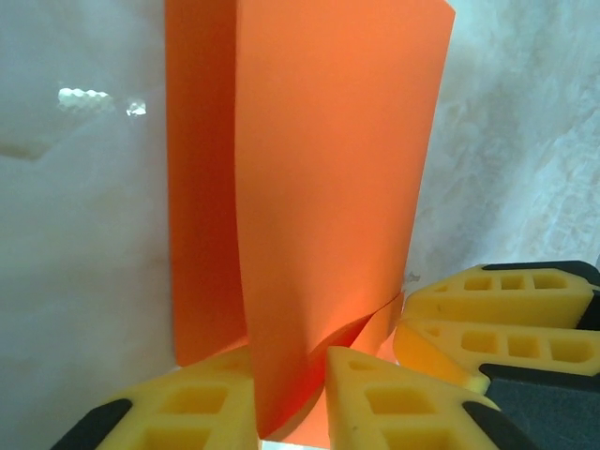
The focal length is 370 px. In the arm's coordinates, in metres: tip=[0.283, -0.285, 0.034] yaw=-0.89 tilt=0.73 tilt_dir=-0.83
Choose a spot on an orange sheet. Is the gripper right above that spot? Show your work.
Orange sheet: at (330, 107)
Spot straight below the gripper: (297, 362)
Gap right in the picture ~ 0.016 m
Gap up in the picture ~ 0.061 m
Picture right, in the arm's axes = (cos(yaw), sin(yaw)) = (cos(-0.89), sin(-0.89)) = (0.629, -0.777)
Picture up, in the arm's axes = (-sin(yaw), cos(yaw)) = (0.777, 0.629)
Move = gap right * picture right + gap up * picture up = 0.016 * (0.629, -0.777) + 0.061 * (0.777, 0.629) = (0.057, 0.026) m
Goal = tip + move = (0.283, -0.285) + (0.057, 0.026) = (0.340, -0.259) m
Distance to move = sqrt(0.057**2 + 0.026**2) = 0.063 m
Lined up (within 0.02 m)? 0.063 >= 0.02, so no
